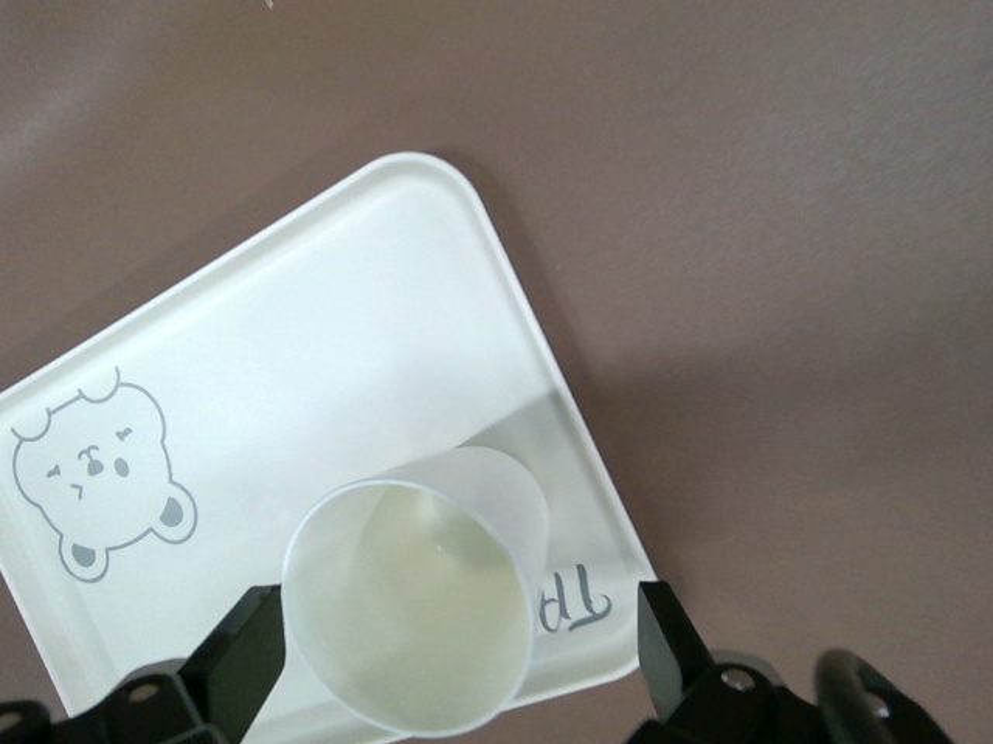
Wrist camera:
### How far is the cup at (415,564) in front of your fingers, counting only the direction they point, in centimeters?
Approx. 6.6 centimeters

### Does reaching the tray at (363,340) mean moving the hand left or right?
Left

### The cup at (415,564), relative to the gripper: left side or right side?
Left

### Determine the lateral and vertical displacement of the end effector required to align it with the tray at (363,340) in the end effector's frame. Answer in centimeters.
Left by 4.5 centimeters and up by 6.4 centimeters

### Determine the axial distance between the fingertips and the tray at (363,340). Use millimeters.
Approx. 93 millimeters

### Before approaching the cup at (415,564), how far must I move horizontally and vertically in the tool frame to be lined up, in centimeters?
Left by 2.2 centimeters and down by 2.2 centimeters

